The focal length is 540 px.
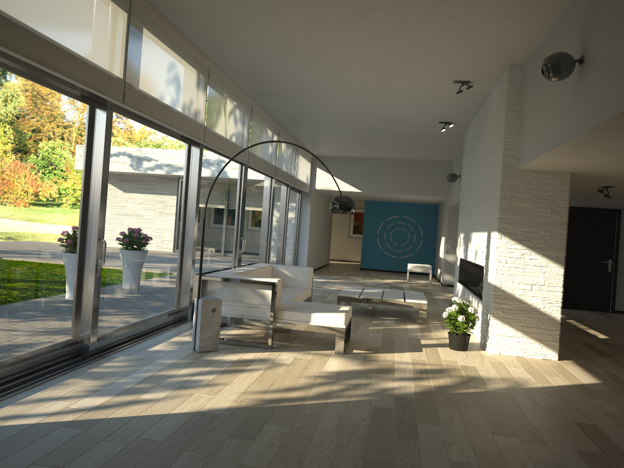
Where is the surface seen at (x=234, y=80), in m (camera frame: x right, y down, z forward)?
(-1.02, -1.92, 7.07)

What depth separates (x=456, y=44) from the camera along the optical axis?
5.20m

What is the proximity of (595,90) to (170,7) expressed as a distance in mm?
3510

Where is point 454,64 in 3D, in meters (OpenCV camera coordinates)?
(1.53, -1.75, 5.80)

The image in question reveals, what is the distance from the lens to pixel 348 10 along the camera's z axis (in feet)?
15.0

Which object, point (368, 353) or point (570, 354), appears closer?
point (368, 353)

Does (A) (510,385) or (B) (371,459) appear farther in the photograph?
(A) (510,385)

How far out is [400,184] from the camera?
13.5 m

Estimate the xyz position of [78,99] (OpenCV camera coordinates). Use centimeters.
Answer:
(-183, -100, 424)

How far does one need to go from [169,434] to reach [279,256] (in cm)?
859

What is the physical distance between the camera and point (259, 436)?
9.91 feet

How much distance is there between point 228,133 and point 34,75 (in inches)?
139

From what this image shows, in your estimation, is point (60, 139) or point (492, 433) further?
point (60, 139)

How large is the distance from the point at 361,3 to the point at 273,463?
352 cm

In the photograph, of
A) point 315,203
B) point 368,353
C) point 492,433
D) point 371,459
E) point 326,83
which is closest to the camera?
point 371,459

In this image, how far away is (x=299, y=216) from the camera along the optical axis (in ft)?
45.2

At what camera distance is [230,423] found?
3.18 metres

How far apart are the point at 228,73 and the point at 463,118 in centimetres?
376

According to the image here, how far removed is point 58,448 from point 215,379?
1476 millimetres

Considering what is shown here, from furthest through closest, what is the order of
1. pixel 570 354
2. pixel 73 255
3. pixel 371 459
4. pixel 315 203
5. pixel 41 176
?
pixel 315 203
pixel 570 354
pixel 73 255
pixel 41 176
pixel 371 459

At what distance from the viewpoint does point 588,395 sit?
436 centimetres

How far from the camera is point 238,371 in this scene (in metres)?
4.33

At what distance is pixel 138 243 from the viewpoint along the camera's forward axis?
5.22m
